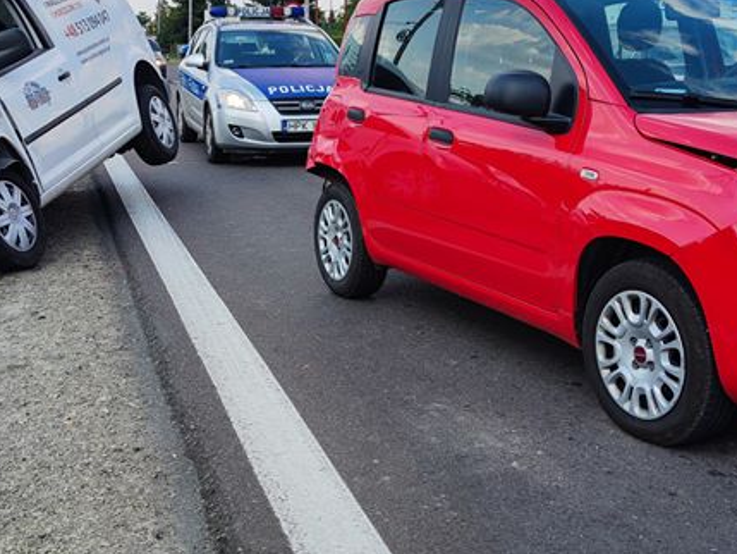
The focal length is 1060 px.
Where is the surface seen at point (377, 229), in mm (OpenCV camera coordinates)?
(45, -252, 5602)

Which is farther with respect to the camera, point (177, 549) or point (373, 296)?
point (373, 296)

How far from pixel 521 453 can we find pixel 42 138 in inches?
204

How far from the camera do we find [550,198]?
4228 millimetres

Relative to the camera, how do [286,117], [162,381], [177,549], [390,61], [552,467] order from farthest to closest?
[286,117], [390,61], [162,381], [552,467], [177,549]

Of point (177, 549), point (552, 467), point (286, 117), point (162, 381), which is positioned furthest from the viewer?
point (286, 117)

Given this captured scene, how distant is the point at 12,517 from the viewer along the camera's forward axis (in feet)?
11.2

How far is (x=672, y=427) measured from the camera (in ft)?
12.5

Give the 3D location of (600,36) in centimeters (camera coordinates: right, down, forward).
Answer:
(95, -98, 432)

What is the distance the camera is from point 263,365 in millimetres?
4899

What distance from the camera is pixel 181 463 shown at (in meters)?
3.81

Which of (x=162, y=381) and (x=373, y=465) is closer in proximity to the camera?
(x=373, y=465)

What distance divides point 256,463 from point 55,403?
3.81ft

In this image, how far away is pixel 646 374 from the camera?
3914mm

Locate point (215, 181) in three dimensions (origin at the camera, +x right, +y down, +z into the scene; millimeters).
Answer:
(-1637, -1023, 11250)

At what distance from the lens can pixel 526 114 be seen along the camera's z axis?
165 inches

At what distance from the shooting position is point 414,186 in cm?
518

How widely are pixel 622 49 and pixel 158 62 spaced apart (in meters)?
7.46

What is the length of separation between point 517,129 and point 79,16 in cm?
570

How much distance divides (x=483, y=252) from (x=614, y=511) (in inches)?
62.3

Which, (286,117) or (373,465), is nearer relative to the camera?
(373,465)

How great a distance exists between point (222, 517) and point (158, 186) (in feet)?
26.0

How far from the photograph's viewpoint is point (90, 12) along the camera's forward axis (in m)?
9.24
